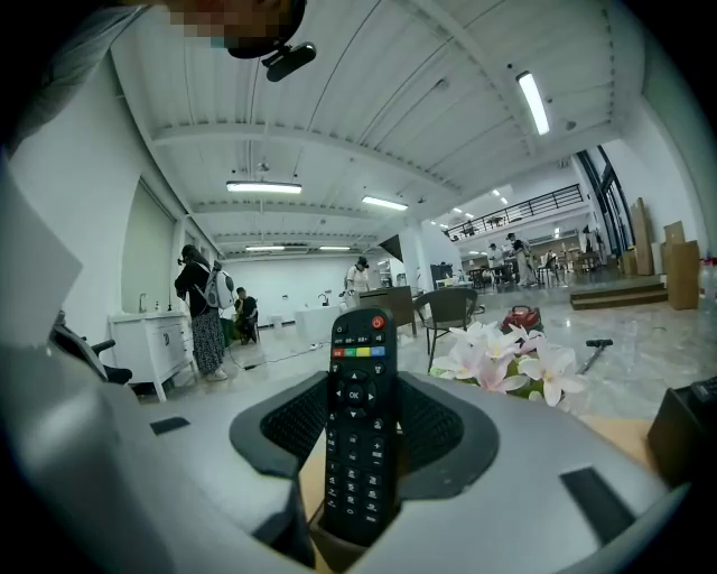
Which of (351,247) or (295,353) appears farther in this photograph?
(351,247)

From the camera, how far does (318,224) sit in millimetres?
4649

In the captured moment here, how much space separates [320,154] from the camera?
2131 mm

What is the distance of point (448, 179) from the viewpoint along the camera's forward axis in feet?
9.664

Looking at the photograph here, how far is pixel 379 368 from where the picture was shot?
97 millimetres

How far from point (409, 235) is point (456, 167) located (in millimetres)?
2405

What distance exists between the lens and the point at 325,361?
1916mm

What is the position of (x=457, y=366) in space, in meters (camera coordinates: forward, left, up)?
(0.171, -0.111, -0.089)

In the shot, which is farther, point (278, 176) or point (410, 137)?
point (278, 176)

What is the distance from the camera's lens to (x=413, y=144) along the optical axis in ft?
6.868

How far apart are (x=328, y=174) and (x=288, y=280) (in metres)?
3.546

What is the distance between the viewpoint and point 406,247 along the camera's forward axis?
4991mm

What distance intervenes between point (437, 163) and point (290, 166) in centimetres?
257.6

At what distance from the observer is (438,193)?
3.514m

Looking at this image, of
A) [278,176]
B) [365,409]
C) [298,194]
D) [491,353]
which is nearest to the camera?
[365,409]

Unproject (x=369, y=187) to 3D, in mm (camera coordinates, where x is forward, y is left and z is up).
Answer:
(3208, -157, 2105)

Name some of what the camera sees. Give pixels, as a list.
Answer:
- remote [361, 425]

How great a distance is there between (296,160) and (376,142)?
1260 millimetres
